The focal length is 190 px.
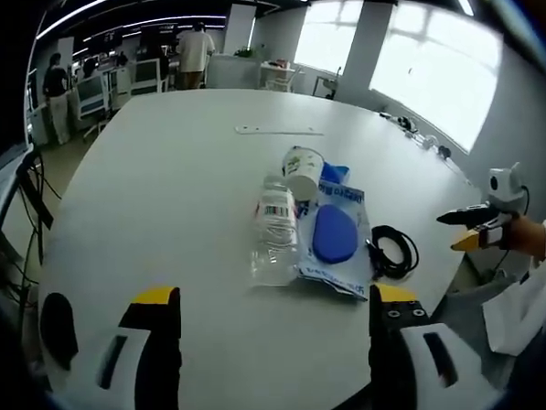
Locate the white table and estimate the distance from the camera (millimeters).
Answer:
(159, 169), 327 millimeters

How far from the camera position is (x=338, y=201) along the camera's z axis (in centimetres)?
33.2

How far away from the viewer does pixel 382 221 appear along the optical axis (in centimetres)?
33.9

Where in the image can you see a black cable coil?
(392, 252)

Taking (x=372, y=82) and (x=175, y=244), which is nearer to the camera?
(x=175, y=244)

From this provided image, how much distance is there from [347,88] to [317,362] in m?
3.415

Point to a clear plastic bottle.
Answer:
(274, 233)

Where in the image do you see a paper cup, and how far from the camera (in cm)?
[303,167], 30.1 cm

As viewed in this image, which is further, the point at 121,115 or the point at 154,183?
the point at 121,115

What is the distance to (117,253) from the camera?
19.3 cm

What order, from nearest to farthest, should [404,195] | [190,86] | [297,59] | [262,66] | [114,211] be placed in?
[114,211]
[404,195]
[190,86]
[262,66]
[297,59]

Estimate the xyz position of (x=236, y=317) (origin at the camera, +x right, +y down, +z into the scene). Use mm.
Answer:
(-40, 121, 181)

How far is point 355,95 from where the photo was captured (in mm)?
2521

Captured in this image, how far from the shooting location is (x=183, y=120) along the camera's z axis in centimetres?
50.7

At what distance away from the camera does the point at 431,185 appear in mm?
553

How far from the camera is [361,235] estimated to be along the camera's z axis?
0.945ft

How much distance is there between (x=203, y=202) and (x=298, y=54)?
183.89 inches

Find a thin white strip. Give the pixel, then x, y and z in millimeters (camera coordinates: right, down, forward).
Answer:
(276, 130), at (11, -221, 545)

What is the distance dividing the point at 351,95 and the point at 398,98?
819 mm

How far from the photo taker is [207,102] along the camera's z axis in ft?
2.174

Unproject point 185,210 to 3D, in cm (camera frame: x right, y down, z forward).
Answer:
(-13.3, 0.9, 27.1)

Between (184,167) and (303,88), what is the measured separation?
3.735m
